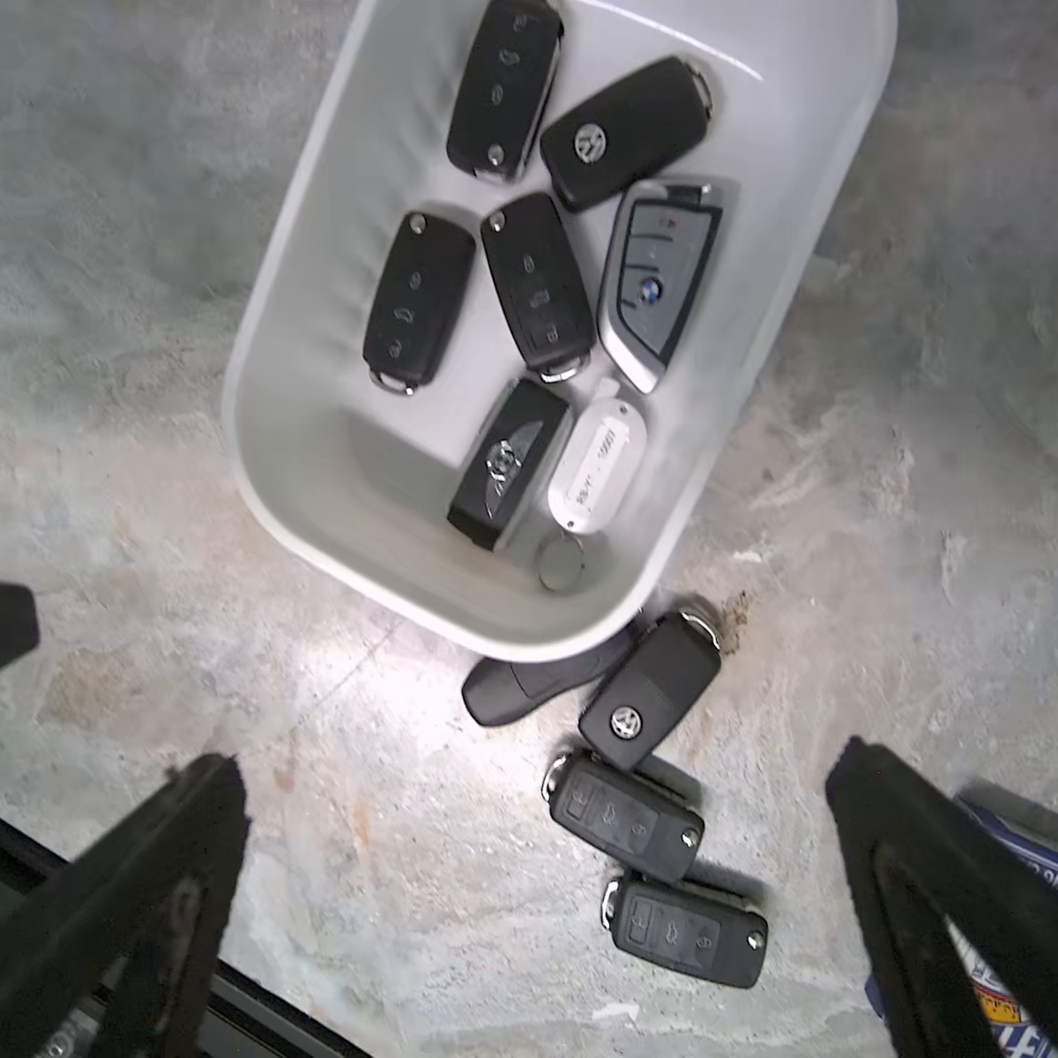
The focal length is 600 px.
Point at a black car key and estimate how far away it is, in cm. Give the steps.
Position in the image: (428, 270)
Opposite edges: (377, 291), (457, 318)
Span in the image = sqrt((457 - 377)^2 + (318 - 291)^2) = 84 px
Actual span: about 3.7 cm
Distance from the camera = focal length * actual span / span in the image = 600 * 3.7 / 84 = 26.4 cm
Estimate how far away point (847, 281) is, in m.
0.250
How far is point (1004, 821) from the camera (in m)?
0.240
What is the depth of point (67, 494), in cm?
29.2
